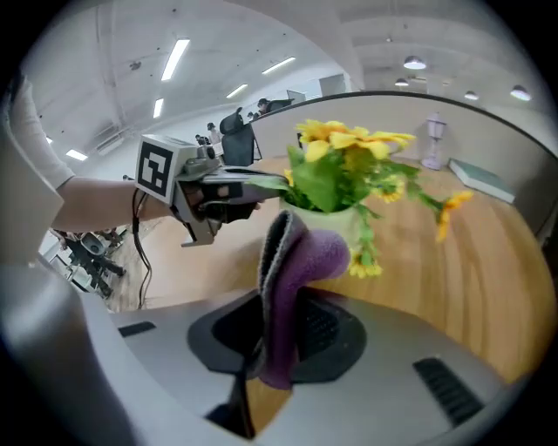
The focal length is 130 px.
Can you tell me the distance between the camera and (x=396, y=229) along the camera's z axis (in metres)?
0.173

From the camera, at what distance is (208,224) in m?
0.169

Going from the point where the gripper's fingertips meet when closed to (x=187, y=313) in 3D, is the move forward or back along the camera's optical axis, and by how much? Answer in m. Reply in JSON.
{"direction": "back", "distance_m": 0.054}

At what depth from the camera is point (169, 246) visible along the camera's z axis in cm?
29.5

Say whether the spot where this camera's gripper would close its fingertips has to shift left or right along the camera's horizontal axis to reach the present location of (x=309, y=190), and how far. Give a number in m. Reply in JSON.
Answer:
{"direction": "right", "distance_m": 0.035}

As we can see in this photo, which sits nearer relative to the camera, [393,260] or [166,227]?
[393,260]

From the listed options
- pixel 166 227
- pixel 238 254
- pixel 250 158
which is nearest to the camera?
pixel 238 254

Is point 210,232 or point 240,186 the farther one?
point 210,232

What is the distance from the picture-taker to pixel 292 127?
1.889 ft

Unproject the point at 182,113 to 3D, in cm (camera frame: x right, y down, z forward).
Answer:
(-355.4, -392.9, 338.8)

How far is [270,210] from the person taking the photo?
0.995 feet

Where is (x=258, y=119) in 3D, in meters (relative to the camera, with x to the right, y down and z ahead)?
(-0.117, -0.577, 0.645)

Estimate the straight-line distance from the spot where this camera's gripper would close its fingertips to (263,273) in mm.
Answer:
28

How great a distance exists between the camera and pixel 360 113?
375 millimetres

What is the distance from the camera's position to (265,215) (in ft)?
0.963

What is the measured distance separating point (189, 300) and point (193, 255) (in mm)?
103

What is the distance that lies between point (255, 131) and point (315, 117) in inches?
15.19

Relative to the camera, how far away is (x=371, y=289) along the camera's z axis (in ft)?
0.414

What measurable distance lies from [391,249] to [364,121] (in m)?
0.515

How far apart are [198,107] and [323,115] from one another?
6.016 m

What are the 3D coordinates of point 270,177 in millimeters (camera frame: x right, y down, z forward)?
(-10, -53, 158)

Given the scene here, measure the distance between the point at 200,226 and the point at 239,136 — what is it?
104.1 cm

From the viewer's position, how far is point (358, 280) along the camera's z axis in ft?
0.458

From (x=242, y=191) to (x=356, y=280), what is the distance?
17.6cm

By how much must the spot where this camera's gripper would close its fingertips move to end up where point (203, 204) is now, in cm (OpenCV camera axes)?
(-8.8, -7.3, 4.6)

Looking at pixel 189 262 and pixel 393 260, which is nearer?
pixel 393 260

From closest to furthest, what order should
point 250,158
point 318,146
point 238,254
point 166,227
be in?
point 318,146
point 238,254
point 166,227
point 250,158
